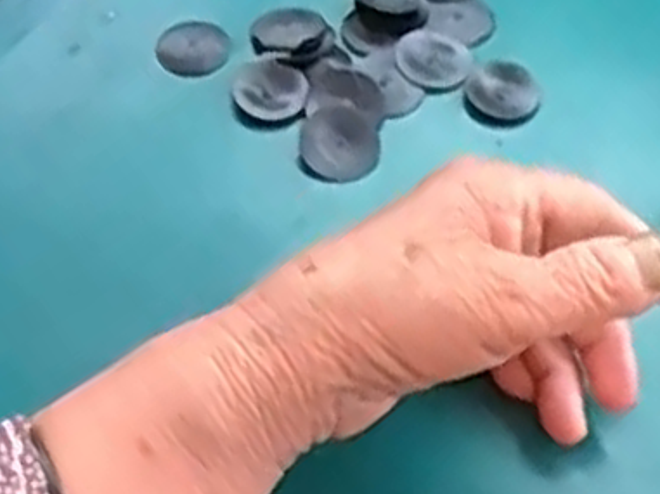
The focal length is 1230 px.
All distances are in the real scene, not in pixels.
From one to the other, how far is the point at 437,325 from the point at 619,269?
53 mm

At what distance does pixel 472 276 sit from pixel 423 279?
0.041 ft

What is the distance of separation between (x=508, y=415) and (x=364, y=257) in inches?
3.30

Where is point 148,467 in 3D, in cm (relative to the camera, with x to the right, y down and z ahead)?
(-4.3, 5.2, 29.4)

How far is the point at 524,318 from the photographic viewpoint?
0.31 metres

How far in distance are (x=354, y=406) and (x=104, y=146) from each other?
0.581 feet

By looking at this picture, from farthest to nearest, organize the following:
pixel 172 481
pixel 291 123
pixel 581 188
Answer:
pixel 291 123
pixel 581 188
pixel 172 481

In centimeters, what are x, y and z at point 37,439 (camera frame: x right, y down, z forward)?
(-7.2, 4.7, 30.2)

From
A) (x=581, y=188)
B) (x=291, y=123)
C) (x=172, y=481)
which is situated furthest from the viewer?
(x=291, y=123)

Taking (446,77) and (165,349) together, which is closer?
(165,349)

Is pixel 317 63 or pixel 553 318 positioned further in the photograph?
pixel 317 63

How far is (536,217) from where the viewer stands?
340 millimetres

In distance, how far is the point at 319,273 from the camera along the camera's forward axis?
1.034 feet

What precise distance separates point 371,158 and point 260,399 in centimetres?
14.9

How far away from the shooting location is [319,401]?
0.31 m

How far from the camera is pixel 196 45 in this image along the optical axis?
1.487 ft

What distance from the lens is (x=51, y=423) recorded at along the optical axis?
0.31m

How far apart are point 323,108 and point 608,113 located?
104 mm

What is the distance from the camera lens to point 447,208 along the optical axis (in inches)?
12.85

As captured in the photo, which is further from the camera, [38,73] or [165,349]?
[38,73]

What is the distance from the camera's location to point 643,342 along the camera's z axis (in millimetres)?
389

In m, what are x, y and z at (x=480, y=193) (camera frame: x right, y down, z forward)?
(0.040, -0.014, 0.331)

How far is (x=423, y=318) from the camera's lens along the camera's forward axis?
30.4 centimetres
